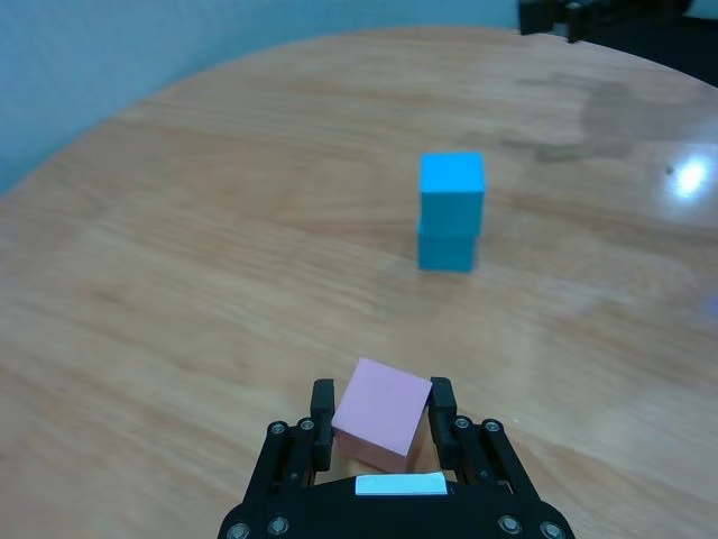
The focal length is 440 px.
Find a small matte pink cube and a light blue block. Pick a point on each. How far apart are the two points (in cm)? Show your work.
Small matte pink cube: at (379, 410), depth ≈ 16.6 cm
Light blue block: at (452, 182), depth ≈ 20.7 cm
Offset across the image ≈ 10.1 cm
Depth offset = 20.7 − 16.6 = 4.1 cm
Distance = √(offset across the image² + depth offset²) = √(10.1² + 4.1²) = 10.9 cm
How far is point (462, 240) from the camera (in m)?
0.228
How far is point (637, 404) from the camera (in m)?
0.190
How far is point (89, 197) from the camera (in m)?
0.345
